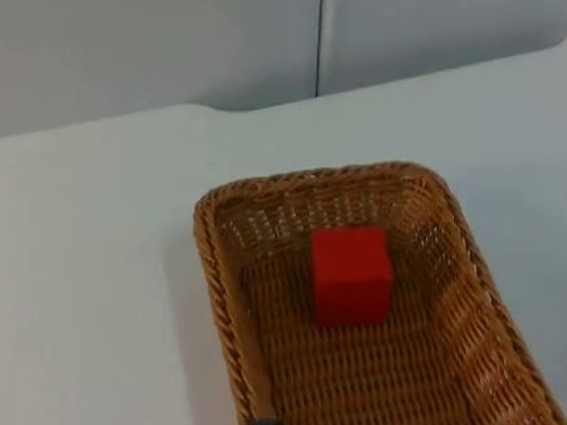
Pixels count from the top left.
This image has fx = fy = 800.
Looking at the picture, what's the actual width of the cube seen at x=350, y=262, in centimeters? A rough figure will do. 5 centimeters or so.
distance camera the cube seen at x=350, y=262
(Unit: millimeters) The depth is 550 millimeters.
